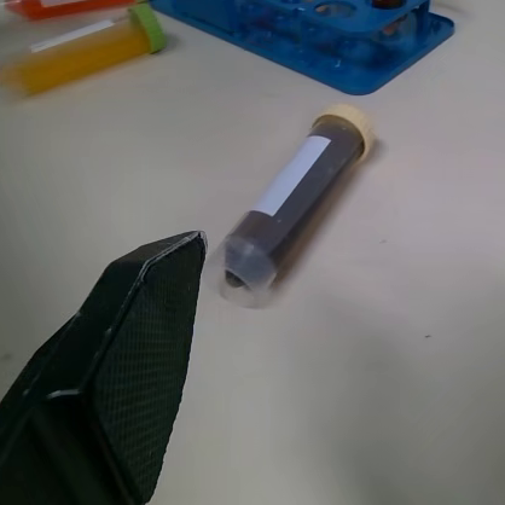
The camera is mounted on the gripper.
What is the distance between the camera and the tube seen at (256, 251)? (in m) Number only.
0.191
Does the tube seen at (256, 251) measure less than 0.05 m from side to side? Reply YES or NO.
YES
